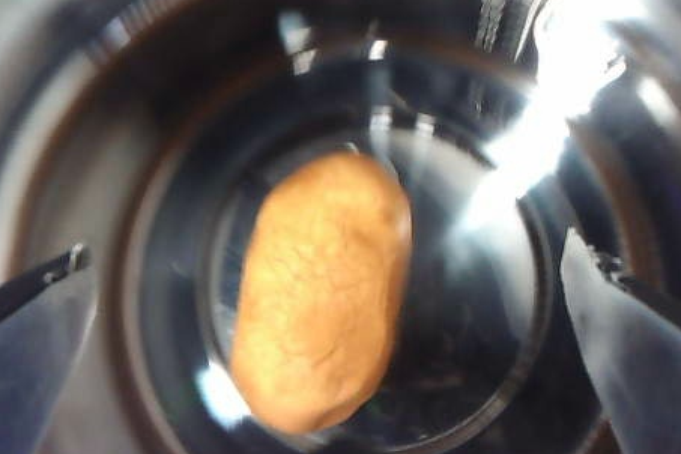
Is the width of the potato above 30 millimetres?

Yes.

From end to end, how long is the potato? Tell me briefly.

In real life, the potato is about 88 millimetres long.

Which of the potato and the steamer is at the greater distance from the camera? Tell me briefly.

Of the two, the potato and the steamer, the farther is the steamer.

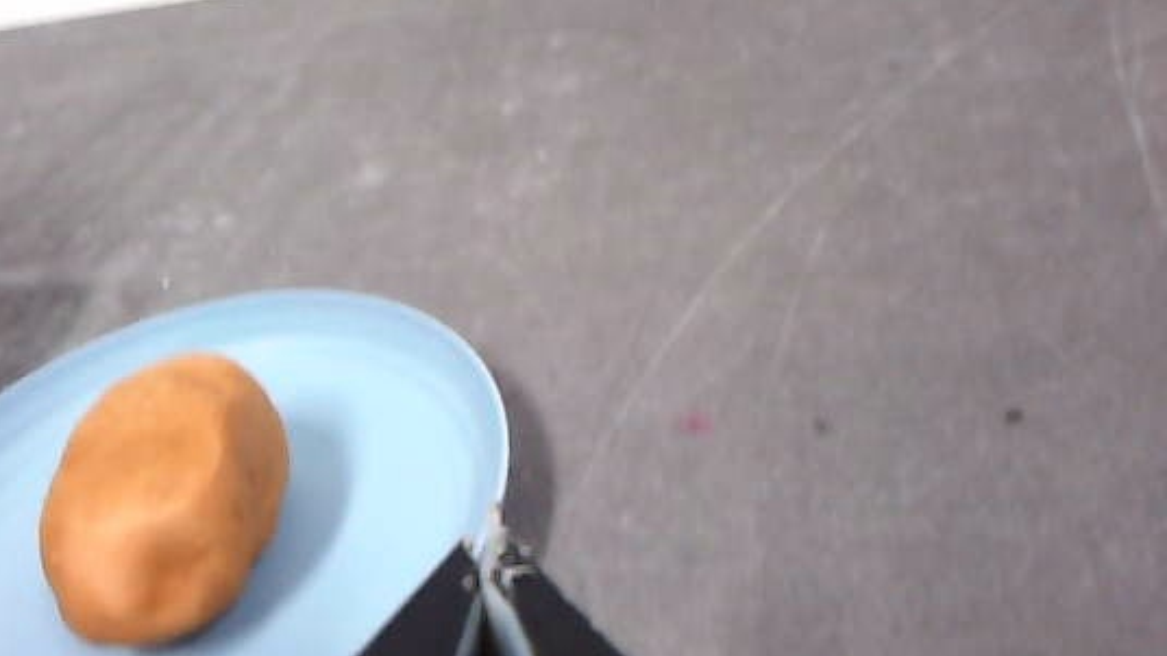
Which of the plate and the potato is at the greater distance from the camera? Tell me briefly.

Of the two, the plate and the potato, the farther is the plate.

